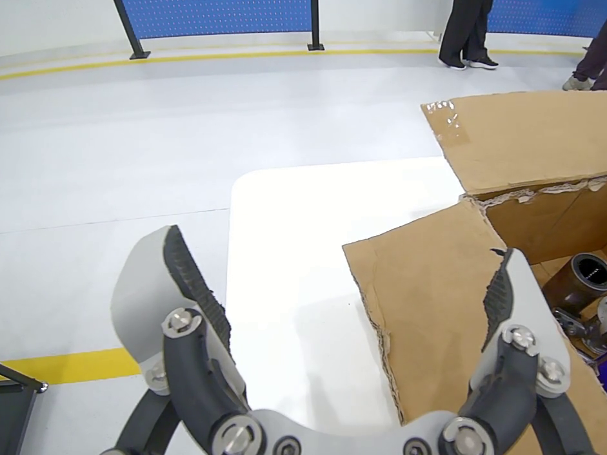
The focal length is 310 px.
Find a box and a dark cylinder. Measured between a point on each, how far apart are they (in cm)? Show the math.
Box: pixel (560, 174), depth ~ 29.7 cm
Dark cylinder: pixel (586, 276), depth ~ 34.8 cm
Offset across the image ~ 12.7 cm
Depth offset = 34.8 - 29.7 = 5.1 cm
Total distance = sqrt(offset across the image**2 + depth offset**2) = sqrt(12.7**2 + 5.1**2) = 13.7 cm
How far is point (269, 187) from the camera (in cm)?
49.7
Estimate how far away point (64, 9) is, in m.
2.135
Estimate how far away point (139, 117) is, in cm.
186.5
